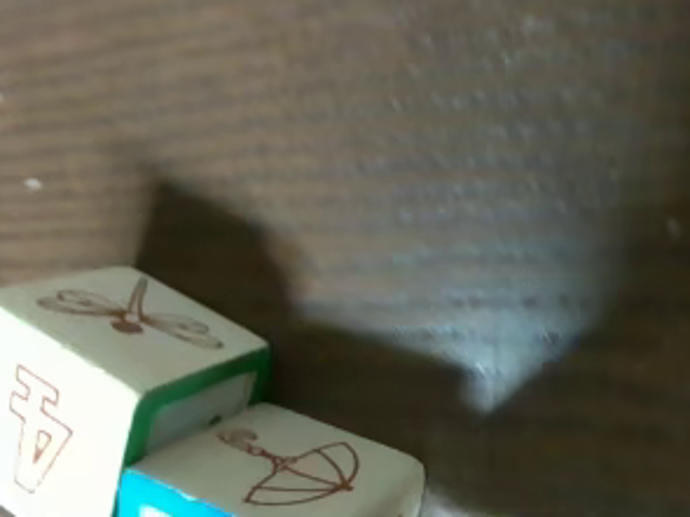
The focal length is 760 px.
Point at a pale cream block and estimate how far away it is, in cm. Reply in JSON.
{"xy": [108, 366], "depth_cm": 9.7}
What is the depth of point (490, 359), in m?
0.101
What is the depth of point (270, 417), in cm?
11.4
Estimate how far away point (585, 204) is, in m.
0.092
